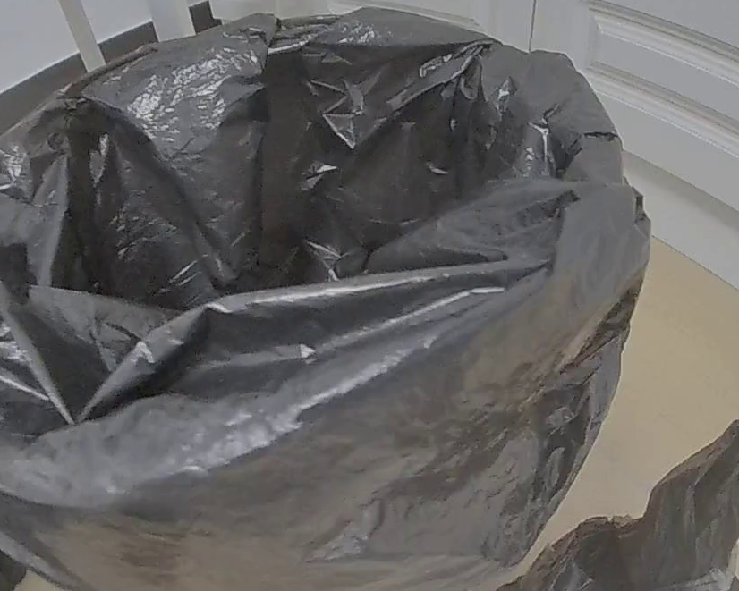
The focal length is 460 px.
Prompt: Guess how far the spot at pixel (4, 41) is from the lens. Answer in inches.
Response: 33.2 inches

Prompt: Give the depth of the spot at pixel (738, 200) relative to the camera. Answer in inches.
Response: 14.0 inches

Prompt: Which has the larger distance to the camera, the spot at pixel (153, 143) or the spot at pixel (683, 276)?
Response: the spot at pixel (683, 276)

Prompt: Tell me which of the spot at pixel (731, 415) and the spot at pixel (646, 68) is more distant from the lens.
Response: the spot at pixel (646, 68)

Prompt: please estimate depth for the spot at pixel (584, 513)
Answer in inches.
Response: 10.6 inches

